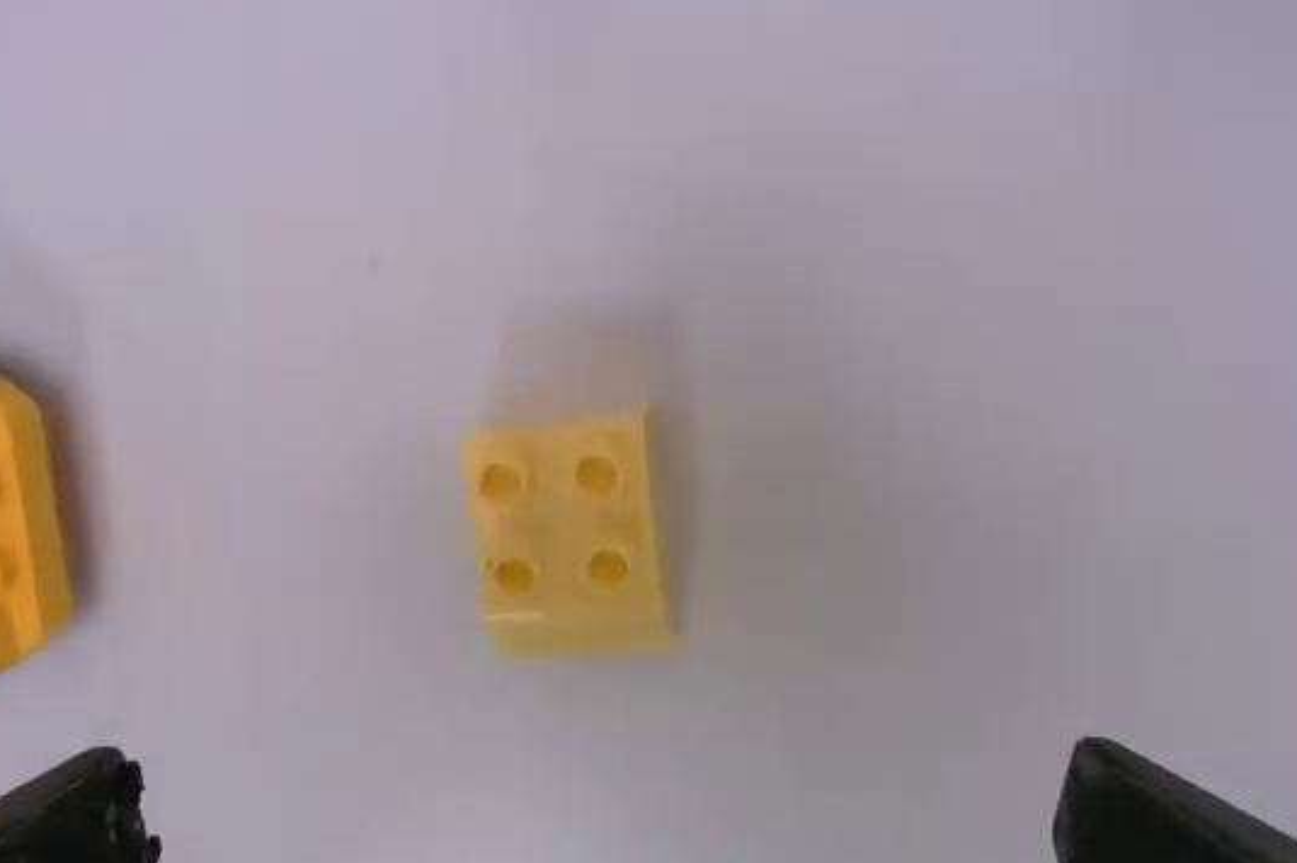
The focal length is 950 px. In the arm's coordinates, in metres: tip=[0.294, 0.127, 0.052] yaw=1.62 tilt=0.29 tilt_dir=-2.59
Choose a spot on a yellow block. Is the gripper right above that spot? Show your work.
Yellow block: pixel (573, 536)
Spot straight below the gripper: (659, 581)
Offset right in the picture ≈ -0.014 m
Offset up in the picture ≈ 0.008 m
Picture right, in the arm's axes = (cos(yaw), sin(yaw)) = (cos(1.62), sin(1.62)) = (-0.049, 0.999)
Picture up, in the arm's axes = (-sin(yaw), cos(yaw)) = (-0.999, -0.049)
Move = offset right · picture right + offset up · picture up = -0.014 · (-0.049, 0.999) + 0.008 · (-0.999, -0.049) = (-0.007, -0.014) m
Goal = tip + move = (0.294, 0.127) + (-0.007, -0.014) = (0.287, 0.113) m
Length of the move = √((-0.007)² + (-0.014)²) = 0.016 m
Lined up (within 0.02 m)? 0.016 < 0.02, so yes
